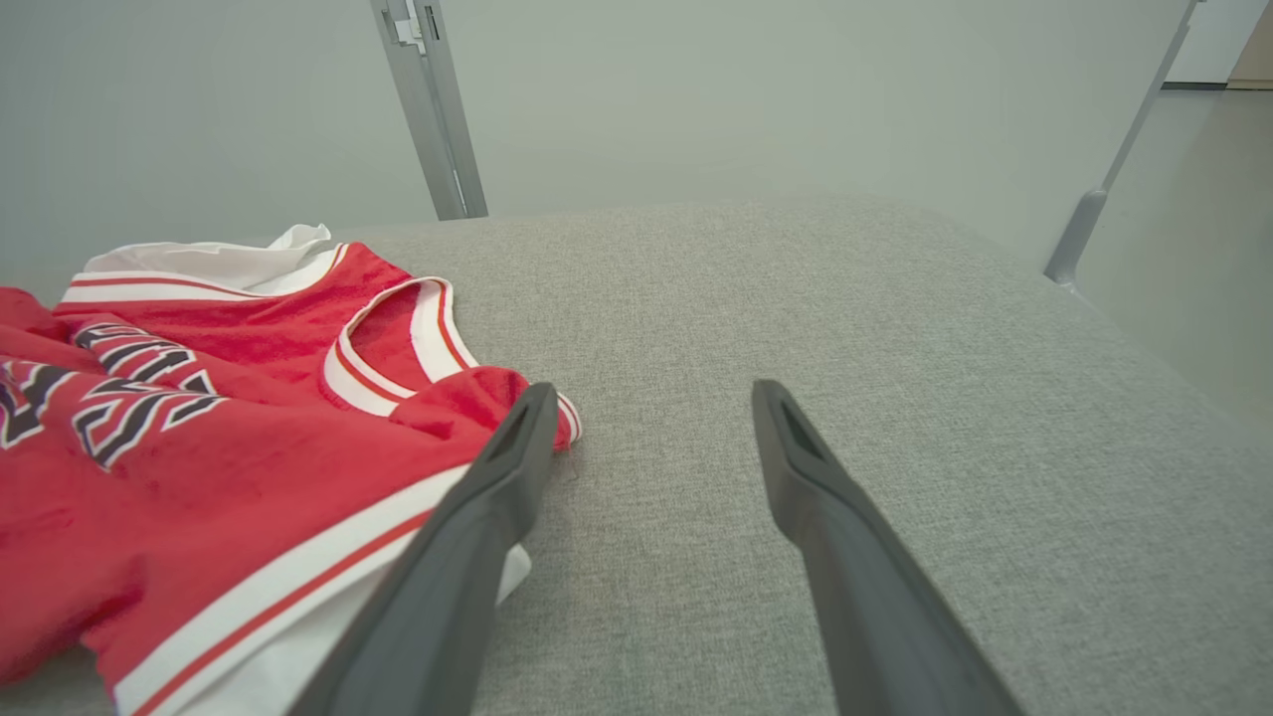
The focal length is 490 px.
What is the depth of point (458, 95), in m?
0.626
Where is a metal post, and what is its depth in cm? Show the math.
Pixel: (427, 109)
Endpoints: (405, 114), (460, 100)
Span in the image = sqrt((460 - 405)^2 + (114 - 100)^2) = 57 px
Real span: about 7.4 cm
Depth = focal length * real span / span in the image = 490 * 7.4 / 57 = 63.6 cm
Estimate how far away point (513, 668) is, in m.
0.146
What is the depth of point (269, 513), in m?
0.134
